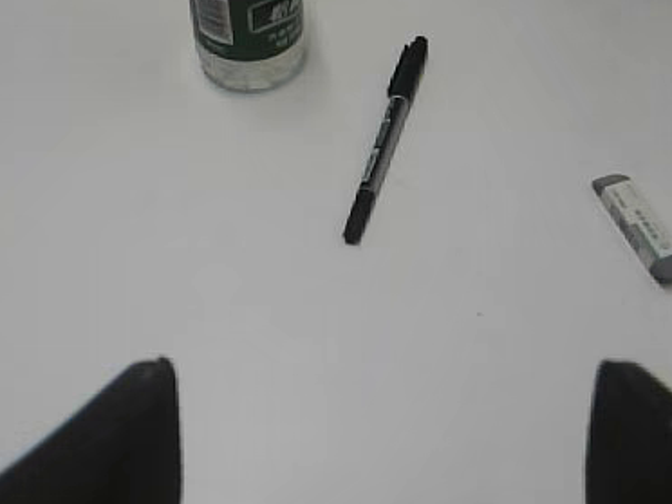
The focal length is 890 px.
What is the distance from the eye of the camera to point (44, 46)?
0.494m

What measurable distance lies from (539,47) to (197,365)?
26.4cm

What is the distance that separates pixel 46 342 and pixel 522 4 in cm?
32.5

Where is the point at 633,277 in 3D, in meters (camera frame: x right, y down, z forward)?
(0.138, 0.012, 0.411)

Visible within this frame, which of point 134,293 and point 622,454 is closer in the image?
point 622,454

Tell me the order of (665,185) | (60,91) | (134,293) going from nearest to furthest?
1. (134,293)
2. (665,185)
3. (60,91)

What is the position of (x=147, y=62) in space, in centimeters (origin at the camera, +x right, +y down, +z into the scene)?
(-10.4, -10.5, 48.8)

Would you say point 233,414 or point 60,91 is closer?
point 233,414

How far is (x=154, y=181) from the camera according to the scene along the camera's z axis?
44.2cm

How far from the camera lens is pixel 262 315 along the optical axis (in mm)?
400

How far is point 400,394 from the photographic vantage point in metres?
0.379

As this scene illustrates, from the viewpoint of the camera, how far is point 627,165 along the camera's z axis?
0.449 m

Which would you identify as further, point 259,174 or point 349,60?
point 349,60

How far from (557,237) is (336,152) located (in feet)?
0.387

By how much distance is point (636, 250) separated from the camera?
418 mm

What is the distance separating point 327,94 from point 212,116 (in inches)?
2.48

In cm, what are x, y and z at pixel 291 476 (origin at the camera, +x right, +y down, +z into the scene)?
(-1.7, 8.8, 36.0)

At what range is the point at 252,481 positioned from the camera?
359 millimetres

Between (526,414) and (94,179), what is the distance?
23.4cm

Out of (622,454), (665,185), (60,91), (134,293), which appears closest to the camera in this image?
(622,454)

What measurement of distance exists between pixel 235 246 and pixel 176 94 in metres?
0.106

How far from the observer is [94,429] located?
0.099 meters

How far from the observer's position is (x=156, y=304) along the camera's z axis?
40.3 centimetres
